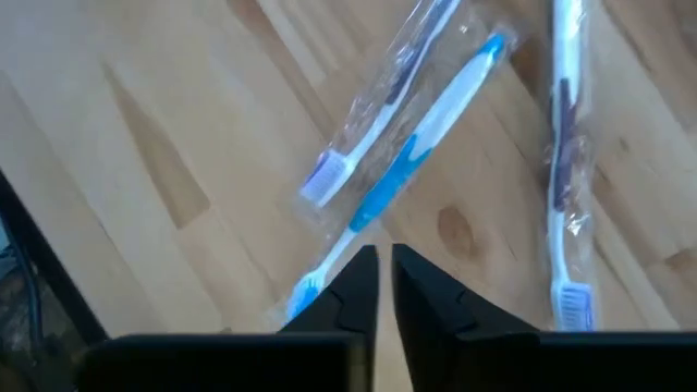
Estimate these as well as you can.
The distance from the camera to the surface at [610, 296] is 17 centimetres.
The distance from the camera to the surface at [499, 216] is 17 centimetres.
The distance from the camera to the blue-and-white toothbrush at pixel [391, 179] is 18 centimetres.
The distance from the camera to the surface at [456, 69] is 17 centimetres.
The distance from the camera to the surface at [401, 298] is 9 centimetres.
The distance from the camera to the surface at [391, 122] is 18 centimetres.
